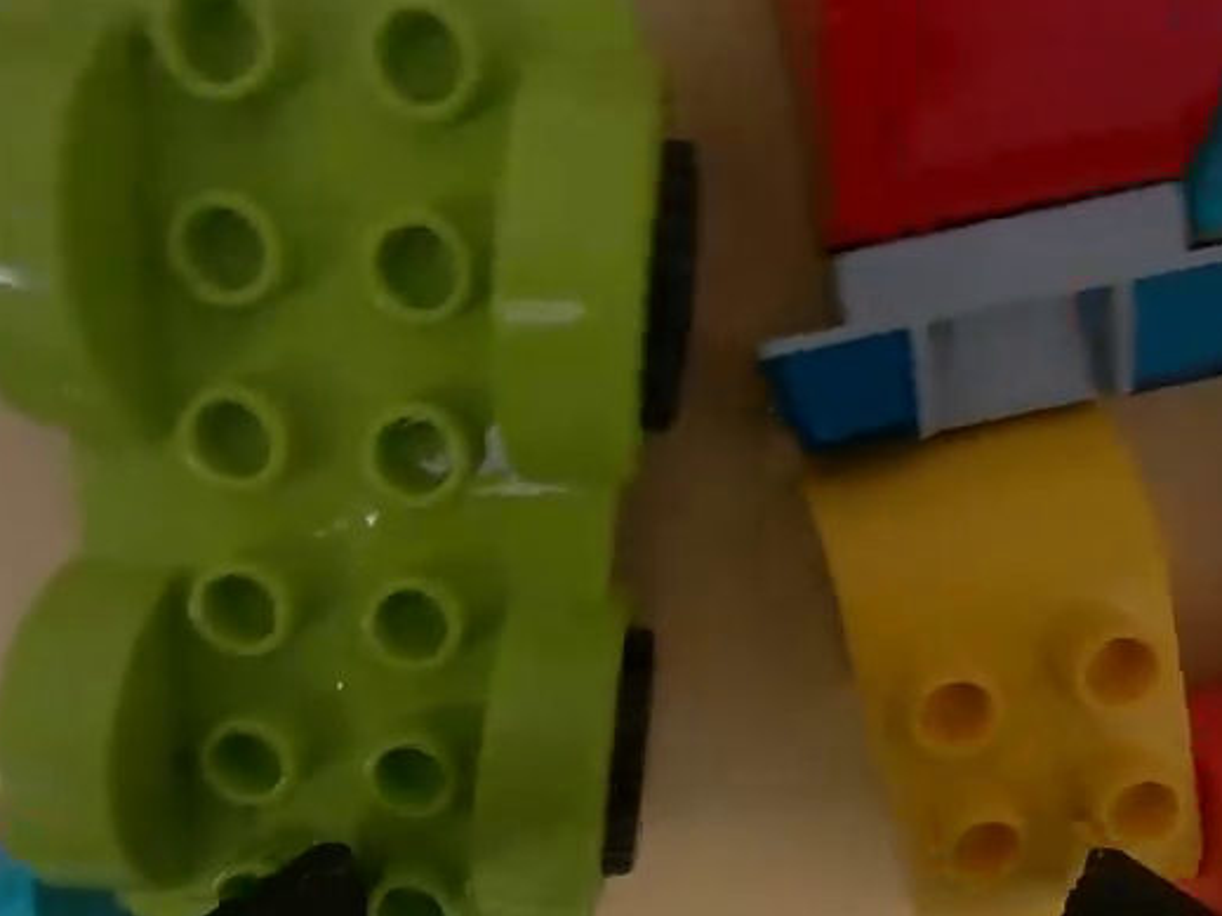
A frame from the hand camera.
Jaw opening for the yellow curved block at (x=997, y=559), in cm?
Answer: about 3.0 centimetres
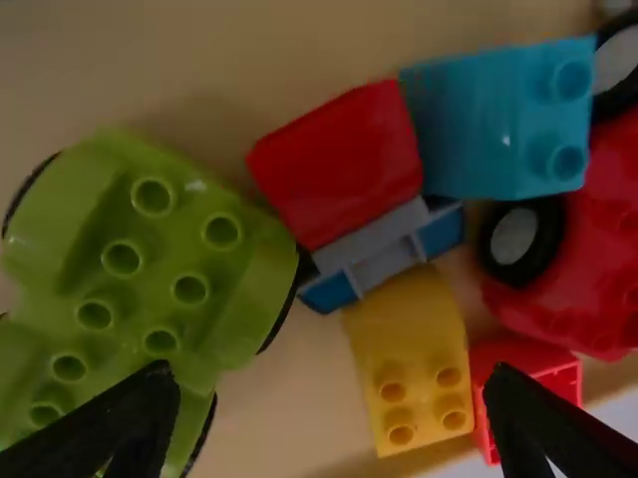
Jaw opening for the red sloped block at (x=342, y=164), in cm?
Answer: about 3.4 centimetres
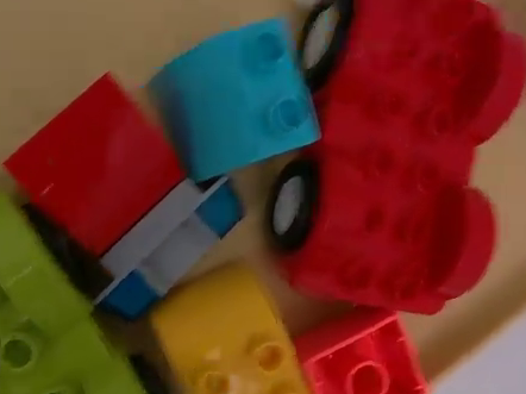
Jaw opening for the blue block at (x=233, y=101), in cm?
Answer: about 4.0 centimetres
